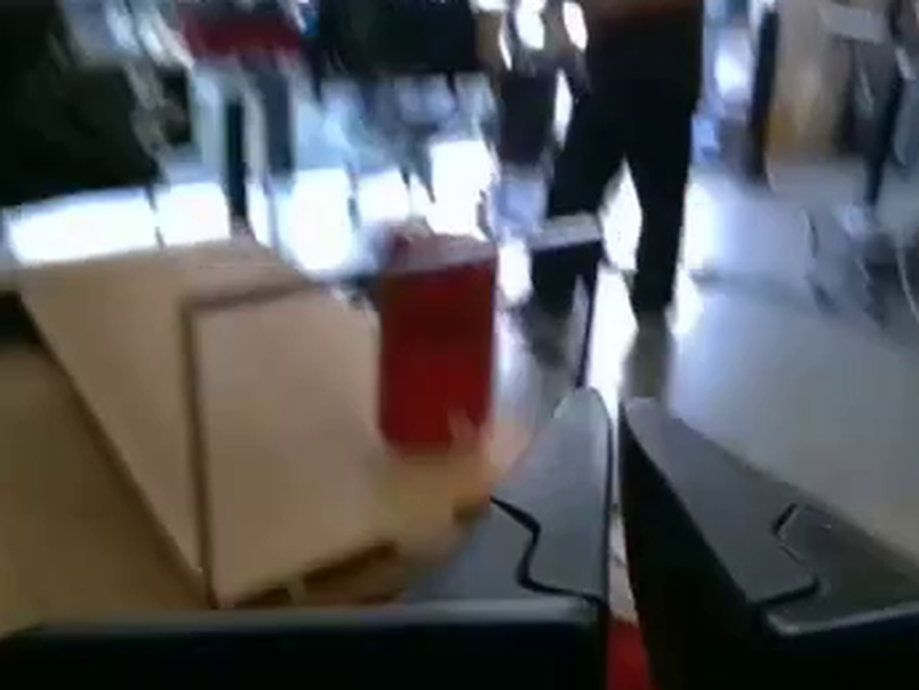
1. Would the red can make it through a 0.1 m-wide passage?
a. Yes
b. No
a
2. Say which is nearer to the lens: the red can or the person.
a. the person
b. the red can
b
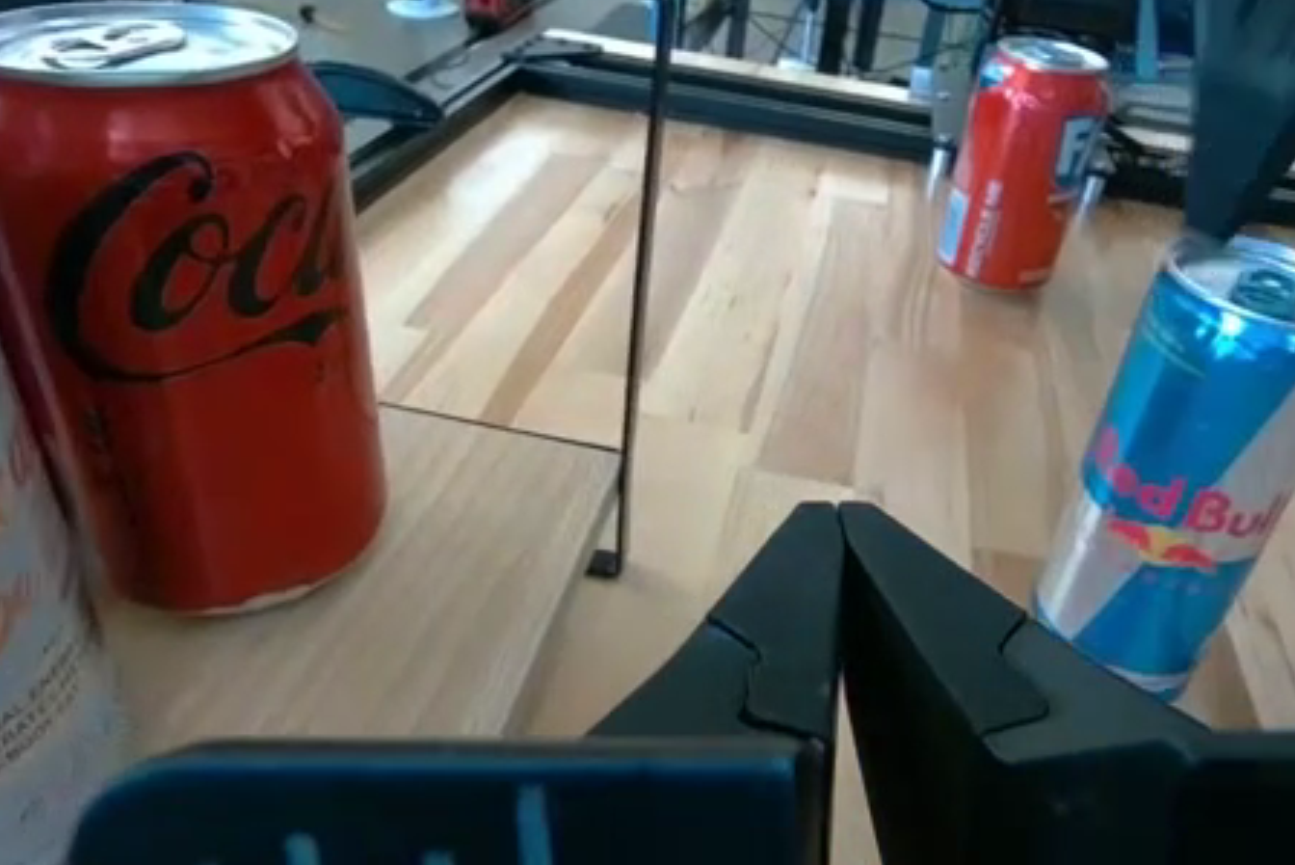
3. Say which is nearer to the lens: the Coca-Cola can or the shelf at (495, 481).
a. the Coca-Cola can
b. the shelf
a
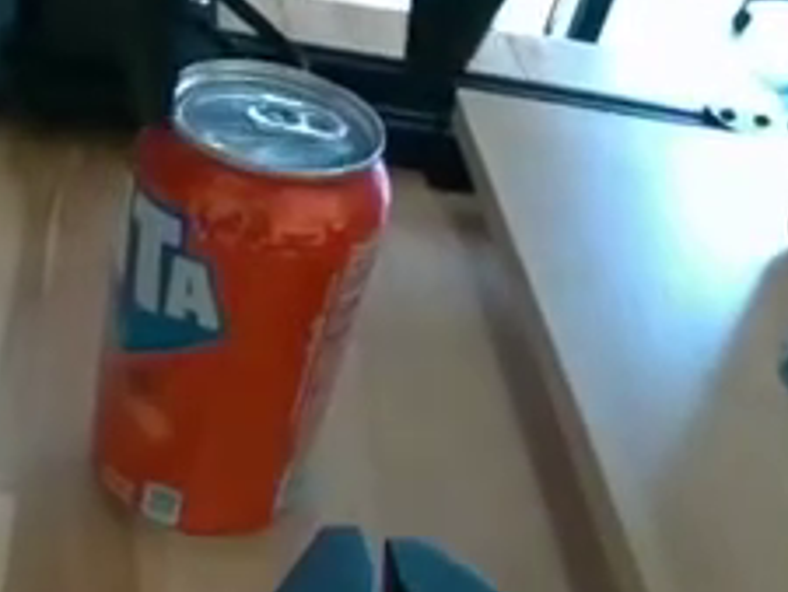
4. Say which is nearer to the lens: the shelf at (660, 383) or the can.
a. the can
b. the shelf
a
